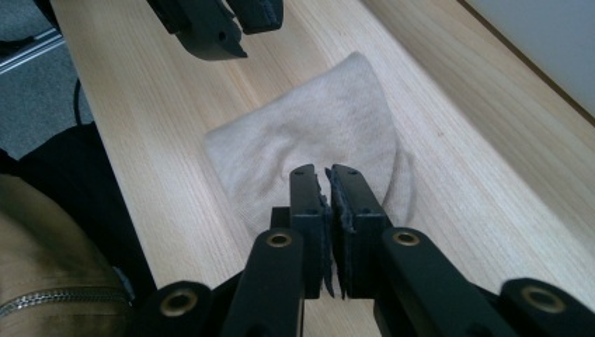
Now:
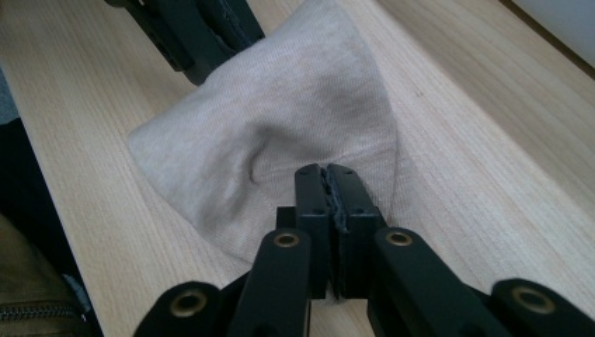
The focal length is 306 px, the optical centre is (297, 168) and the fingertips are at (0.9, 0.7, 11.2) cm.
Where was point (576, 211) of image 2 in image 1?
[574, 243]
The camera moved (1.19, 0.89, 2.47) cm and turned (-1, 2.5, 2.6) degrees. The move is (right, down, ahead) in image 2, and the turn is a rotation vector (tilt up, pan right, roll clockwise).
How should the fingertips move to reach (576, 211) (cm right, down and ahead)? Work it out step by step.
Match in image 1: (574, 243)
Lens distortion: small
Corrected for the turn = (574, 243) rotated by (1, -2.5, -2.6) degrees = (552, 223)
Parallax in x = 552 - 576 = -24 px
Pixels from centre = 552 - 297 = 255 px
Depth = (focal length × move right - pixels from centre × move ahead) / parallax = (306 × 1.19 - 255 × 2.47) / (-24) = (364.14 - 629.85) / (-24) = -265.71 / (-24) = 11.1 cm
Right of the camera = (x - centre x) × depth / focal length = (576 - 297) × 11.1 / 306 = 10.1 cm
Down from the camera = (y - centre y) × depth / focal length = (211 - 168) × 11.1 / 306 = 1.6 cm
From the fingertips = (right, down, depth) - fingertips = (10.1, 1.6, 11.1) - (0.9, 0.7, 11.2) = (9.2, 0.9, -0.1) cm
Between the fingers? no
